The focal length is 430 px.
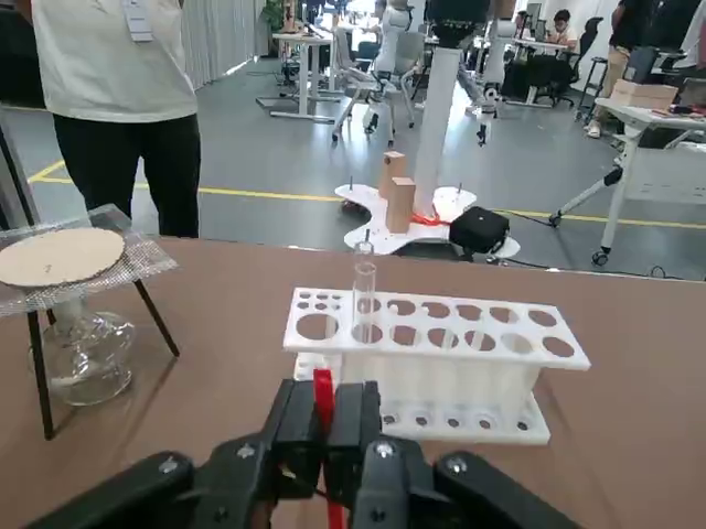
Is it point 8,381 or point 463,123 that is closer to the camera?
point 8,381

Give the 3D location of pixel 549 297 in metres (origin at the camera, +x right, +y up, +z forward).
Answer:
(0.253, -0.037, 0.555)

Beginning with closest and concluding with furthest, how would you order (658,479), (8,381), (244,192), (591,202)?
(658,479) → (8,381) → (244,192) → (591,202)

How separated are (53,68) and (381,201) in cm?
159.7

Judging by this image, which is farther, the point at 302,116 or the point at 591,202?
the point at 302,116

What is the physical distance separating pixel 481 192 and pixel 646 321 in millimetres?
2557

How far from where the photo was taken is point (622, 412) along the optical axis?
39.6 cm

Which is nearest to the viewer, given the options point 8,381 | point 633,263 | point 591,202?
point 8,381

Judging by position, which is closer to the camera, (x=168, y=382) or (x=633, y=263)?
(x=168, y=382)

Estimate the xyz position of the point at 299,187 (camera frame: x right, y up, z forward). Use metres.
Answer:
(-0.373, 0.532, 2.800)

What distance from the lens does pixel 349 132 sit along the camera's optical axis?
4.043m

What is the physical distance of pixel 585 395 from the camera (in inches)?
16.19

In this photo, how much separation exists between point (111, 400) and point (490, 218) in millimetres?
1896

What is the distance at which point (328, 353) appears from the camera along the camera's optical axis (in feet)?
0.984

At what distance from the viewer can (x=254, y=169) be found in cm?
303.7

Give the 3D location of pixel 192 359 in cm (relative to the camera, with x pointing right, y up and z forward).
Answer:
(-15.7, -8.7, 40.8)

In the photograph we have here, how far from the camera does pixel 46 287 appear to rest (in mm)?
280

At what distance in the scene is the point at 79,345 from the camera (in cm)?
33.7

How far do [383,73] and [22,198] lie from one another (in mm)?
1701

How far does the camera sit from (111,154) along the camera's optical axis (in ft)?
3.939

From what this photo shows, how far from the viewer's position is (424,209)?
2.235m

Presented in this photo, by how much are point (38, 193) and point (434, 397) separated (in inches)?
111.61

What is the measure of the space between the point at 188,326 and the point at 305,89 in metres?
4.274
